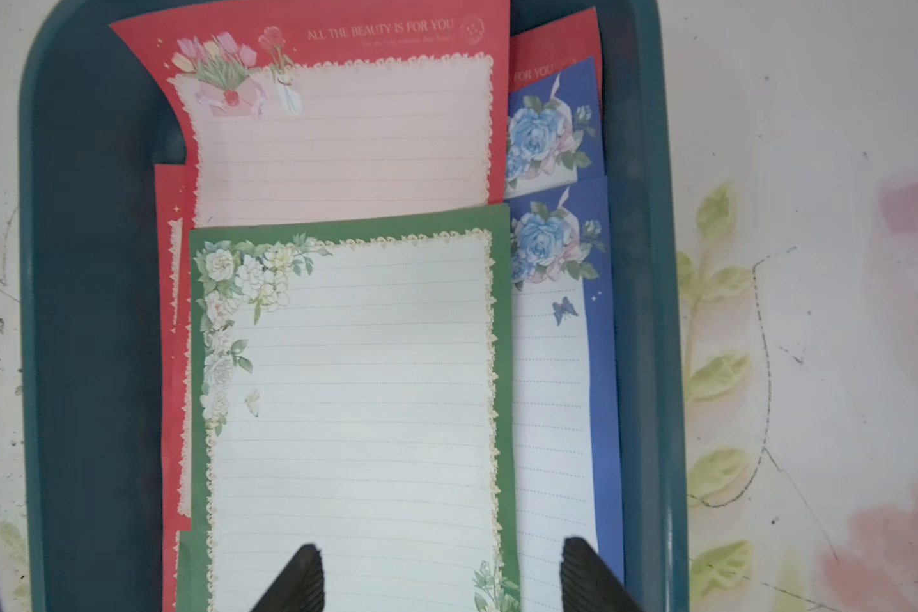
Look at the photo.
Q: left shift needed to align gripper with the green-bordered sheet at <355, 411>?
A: yes
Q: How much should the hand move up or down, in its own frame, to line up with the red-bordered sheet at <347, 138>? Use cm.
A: It's 6.9 cm up.
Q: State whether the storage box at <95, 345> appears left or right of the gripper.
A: Should be left.
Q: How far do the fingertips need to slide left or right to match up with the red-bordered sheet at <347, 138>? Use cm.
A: From here, 4.6 cm to the left.
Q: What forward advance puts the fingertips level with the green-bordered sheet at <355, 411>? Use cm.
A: About 11.1 cm.
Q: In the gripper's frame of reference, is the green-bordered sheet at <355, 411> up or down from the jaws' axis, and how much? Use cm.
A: It's 4.6 cm down in the gripper's frame.
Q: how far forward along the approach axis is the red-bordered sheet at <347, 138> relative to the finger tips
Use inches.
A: 6.4 in forward.
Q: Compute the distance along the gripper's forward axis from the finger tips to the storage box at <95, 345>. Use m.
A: 0.109 m in the pointing direction.
